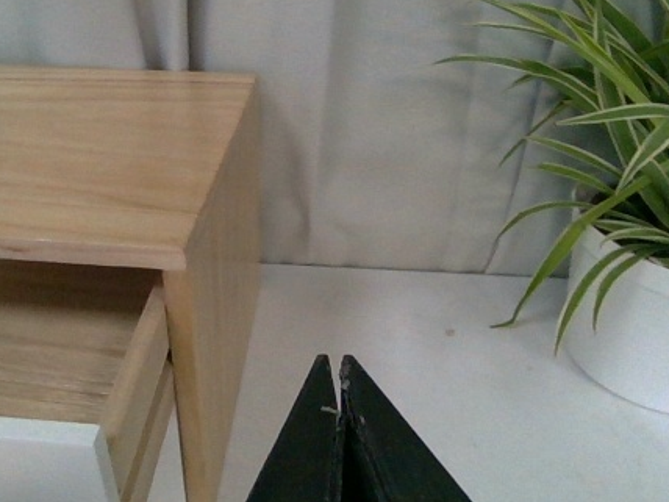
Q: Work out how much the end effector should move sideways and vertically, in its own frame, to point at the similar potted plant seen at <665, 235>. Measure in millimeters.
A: 254 mm right; 139 mm down.
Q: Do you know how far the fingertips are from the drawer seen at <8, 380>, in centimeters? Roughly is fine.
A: 26 cm.
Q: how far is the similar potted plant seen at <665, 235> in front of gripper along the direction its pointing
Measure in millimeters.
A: 277 mm.
